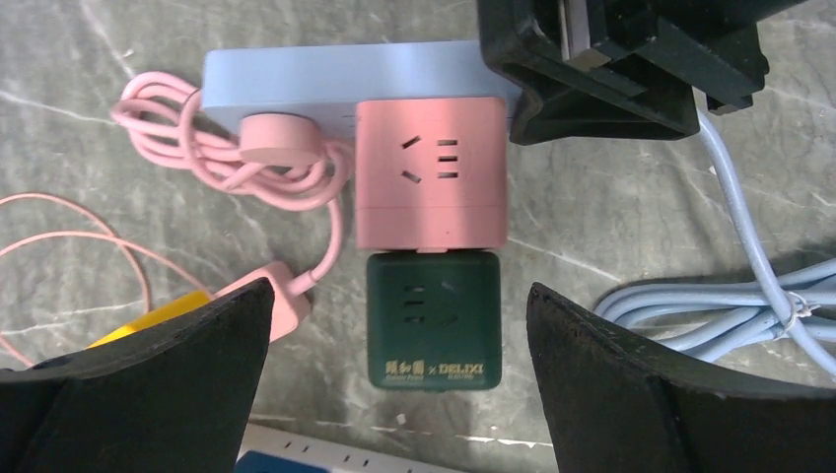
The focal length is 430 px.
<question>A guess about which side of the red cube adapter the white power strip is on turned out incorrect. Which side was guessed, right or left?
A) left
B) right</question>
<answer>B</answer>
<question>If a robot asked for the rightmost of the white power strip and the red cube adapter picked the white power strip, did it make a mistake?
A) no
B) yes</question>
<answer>B</answer>
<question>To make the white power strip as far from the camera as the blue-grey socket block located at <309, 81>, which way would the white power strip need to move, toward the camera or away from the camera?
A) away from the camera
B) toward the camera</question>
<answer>B</answer>
